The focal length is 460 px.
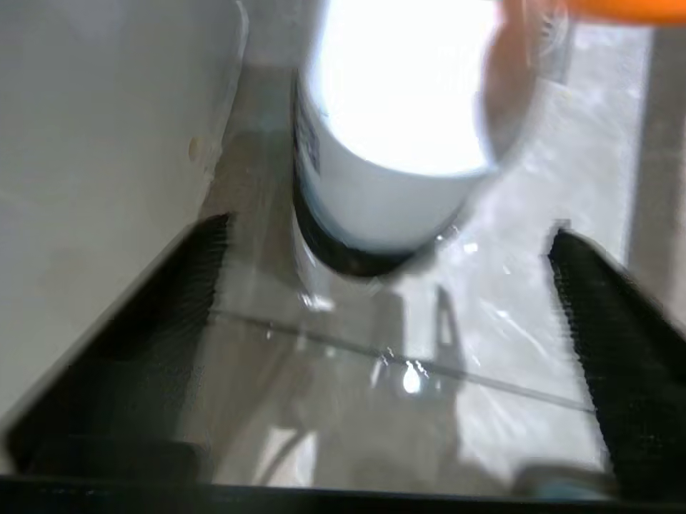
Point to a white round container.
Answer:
(385, 178)

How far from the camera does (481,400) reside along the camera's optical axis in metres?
0.305

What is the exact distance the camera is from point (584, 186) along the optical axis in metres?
0.339

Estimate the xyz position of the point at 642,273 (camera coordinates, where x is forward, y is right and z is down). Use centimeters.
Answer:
(32.2, 21.1, 1.2)

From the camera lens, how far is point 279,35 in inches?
13.62

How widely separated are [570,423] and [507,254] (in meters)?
0.121

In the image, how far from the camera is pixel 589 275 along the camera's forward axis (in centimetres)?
10.2

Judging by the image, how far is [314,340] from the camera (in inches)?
11.88

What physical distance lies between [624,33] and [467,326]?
0.268 metres

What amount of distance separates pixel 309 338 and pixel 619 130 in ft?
0.921

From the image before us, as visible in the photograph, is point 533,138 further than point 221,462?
Yes

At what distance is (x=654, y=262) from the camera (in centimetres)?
31.4

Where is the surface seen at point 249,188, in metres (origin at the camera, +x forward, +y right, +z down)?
(0.322, -0.065, -0.049)

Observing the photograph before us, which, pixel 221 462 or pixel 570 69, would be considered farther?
pixel 570 69

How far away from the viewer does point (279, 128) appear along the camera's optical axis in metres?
0.343

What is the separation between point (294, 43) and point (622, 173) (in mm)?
266

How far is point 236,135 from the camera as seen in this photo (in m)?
0.339
